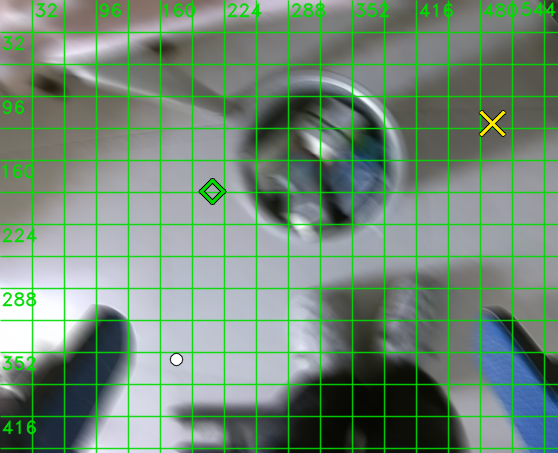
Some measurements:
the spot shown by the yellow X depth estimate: 74cm.
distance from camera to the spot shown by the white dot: 98cm.
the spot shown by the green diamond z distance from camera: 92cm.
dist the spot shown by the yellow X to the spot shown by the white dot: 90cm.
